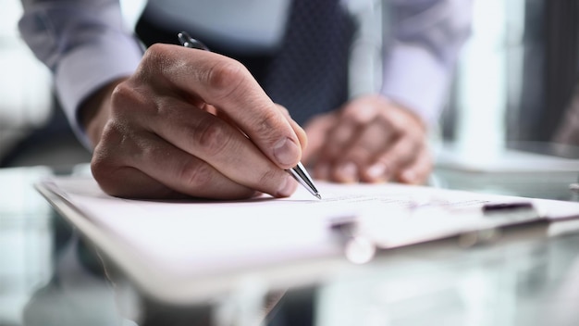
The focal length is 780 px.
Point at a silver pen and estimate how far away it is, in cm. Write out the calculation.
Position in the image: (293, 170)
Opposite edges: (182, 31), (321, 198)
Size in pixels = sqrt((321 - 182)^2 + (198 - 31)^2) = 217 px
Physical size: about 11.5 cm
Depth = focal length * physical size / size in pixels = 780 * 11.5 / 217 = 41.3 cm
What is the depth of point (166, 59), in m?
0.389
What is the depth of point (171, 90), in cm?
39.9
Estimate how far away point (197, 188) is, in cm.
40.3
